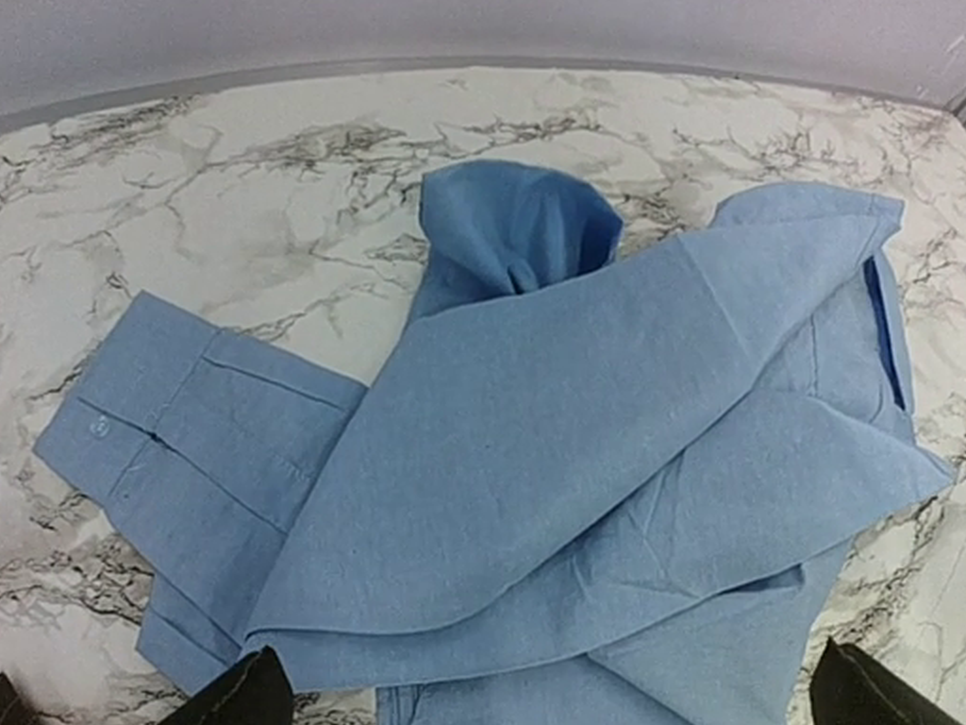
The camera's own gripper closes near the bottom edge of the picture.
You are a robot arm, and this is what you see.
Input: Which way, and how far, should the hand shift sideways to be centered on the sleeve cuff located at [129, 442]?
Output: Left 0.203 m.
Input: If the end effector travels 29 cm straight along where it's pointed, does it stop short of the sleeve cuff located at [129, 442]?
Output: No.
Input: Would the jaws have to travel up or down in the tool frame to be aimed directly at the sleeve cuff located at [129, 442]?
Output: Down.
